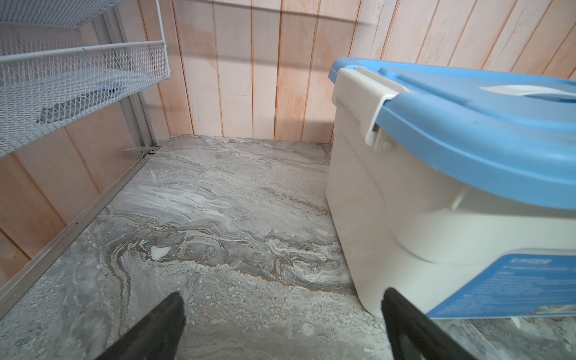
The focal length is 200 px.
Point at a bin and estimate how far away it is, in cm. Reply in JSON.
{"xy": [451, 186], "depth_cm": 9.5}
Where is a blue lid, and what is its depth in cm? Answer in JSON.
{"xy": [496, 139], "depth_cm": 7.5}
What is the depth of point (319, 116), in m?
0.459
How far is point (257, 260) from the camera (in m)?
0.234
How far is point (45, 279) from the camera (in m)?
0.199
